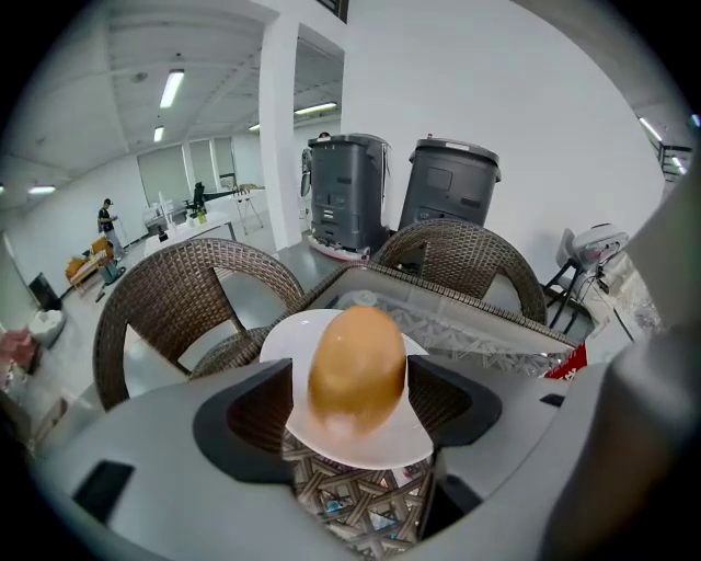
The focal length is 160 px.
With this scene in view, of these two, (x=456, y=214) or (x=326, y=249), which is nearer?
(x=456, y=214)

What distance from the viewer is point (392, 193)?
173.5cm

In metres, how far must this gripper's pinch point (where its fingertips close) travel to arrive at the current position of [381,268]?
0.18

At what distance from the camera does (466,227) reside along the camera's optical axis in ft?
1.54

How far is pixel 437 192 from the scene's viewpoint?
2.862ft

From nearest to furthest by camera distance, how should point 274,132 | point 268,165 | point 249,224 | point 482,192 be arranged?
point 482,192 → point 274,132 → point 268,165 → point 249,224

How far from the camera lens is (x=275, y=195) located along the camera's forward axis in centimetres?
135.8

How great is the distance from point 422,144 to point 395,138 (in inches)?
36.58

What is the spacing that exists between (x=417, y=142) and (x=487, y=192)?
1.663 feet

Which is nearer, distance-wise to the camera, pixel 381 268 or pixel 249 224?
pixel 381 268

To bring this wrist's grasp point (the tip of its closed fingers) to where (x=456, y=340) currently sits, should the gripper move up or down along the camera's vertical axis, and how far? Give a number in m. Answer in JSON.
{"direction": "down", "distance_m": 0.023}

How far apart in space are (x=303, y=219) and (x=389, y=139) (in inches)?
94.63

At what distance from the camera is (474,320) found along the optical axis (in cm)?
19.7

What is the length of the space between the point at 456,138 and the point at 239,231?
3.62 metres

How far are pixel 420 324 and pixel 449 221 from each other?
1.463ft

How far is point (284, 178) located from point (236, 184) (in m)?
5.60

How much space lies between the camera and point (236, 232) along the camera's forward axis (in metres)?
2.80

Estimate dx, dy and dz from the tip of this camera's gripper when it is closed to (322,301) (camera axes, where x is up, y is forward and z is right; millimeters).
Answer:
(25, 92, -43)

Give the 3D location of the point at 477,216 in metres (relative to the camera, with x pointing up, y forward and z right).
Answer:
(0.380, 0.832, 0.763)

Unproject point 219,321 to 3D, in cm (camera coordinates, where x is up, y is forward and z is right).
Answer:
(-12.9, 41.5, -39.6)

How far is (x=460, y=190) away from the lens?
794mm

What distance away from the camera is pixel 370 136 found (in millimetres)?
981

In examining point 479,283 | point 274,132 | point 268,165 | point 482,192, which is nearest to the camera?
point 479,283

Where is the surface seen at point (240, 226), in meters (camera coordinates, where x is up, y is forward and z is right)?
(1.123, 3.072, -2.362)

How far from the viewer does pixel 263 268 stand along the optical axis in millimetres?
416

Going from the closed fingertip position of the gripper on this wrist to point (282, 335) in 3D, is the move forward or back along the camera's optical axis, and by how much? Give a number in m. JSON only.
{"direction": "forward", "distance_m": 0.037}

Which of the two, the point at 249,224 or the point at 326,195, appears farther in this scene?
the point at 249,224
